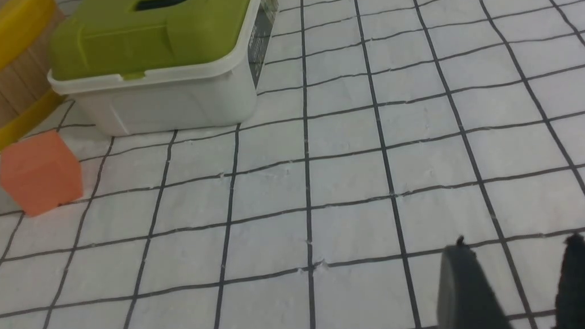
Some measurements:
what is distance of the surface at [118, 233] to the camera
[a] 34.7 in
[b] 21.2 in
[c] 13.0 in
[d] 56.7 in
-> [c]
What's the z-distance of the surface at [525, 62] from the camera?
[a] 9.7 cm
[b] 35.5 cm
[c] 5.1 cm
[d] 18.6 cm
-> [b]
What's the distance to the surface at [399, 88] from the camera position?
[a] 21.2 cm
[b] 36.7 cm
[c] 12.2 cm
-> [b]
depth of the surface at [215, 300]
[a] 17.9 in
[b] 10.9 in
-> [b]
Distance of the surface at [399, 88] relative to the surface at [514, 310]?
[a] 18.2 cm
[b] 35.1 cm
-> [a]
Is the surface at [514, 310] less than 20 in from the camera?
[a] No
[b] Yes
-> [b]
